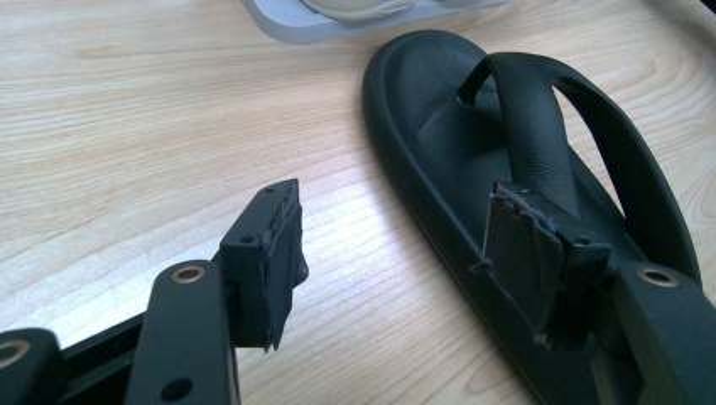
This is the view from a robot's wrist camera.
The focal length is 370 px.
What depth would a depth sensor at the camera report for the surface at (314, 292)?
~6.3 inches

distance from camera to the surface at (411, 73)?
~8.5 inches

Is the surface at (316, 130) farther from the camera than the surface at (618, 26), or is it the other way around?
the surface at (618, 26)

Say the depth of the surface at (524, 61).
~7.2 inches

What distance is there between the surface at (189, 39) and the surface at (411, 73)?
~5.0 inches

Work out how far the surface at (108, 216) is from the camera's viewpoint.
~5.9 inches

